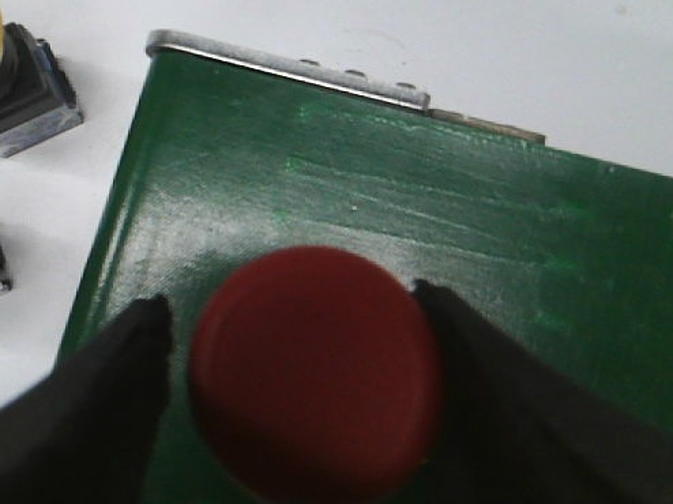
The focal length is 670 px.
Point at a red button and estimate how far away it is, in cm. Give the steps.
Location: (315, 364)
Opposite edges: (190, 379), (440, 379)
Apparent span = 440 - 190 = 250 px
Physical span ≈ 3.8 cm
Depth = focal length * physical span / apparent span = 670 * 3.8 / 250 = 10.2 cm
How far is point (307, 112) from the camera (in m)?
0.18
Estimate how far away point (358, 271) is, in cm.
10.4
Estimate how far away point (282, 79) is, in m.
0.18
